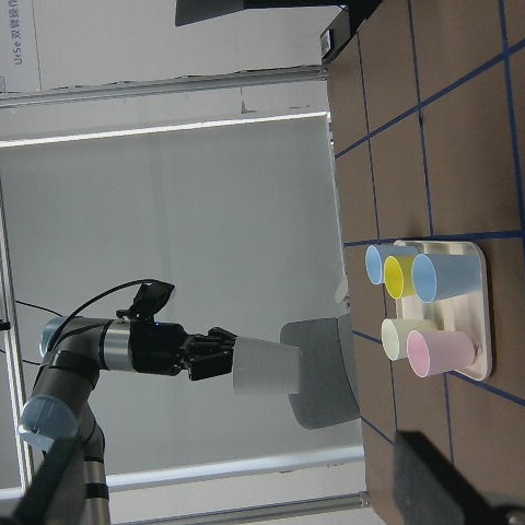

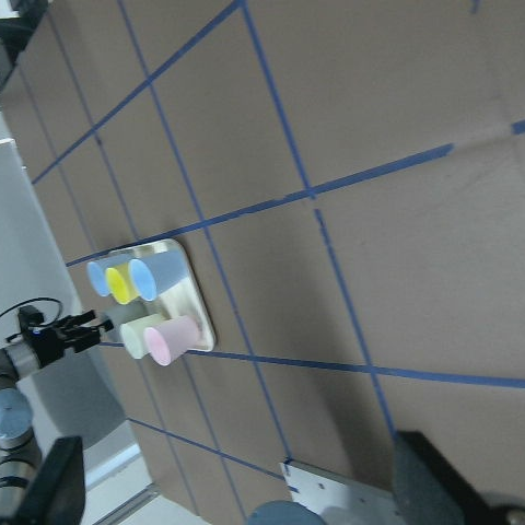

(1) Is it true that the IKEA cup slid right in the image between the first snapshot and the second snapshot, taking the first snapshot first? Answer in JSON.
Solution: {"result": "no"}
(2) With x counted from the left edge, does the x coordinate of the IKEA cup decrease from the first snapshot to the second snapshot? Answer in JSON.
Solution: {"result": "yes"}
